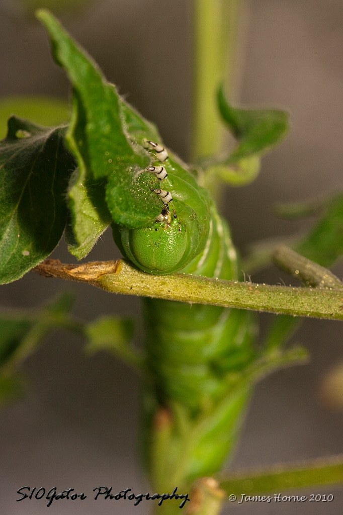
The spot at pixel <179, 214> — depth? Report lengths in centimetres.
roughly 9.5 centimetres
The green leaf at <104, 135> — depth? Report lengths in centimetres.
roughly 7.8 centimetres
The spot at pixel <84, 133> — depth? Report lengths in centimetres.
roughly 7.7 centimetres
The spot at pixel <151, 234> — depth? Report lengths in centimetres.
roughly 9.1 centimetres
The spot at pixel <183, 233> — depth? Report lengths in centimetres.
roughly 9.5 centimetres
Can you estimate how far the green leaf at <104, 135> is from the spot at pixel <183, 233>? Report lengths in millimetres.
roughly 21 millimetres
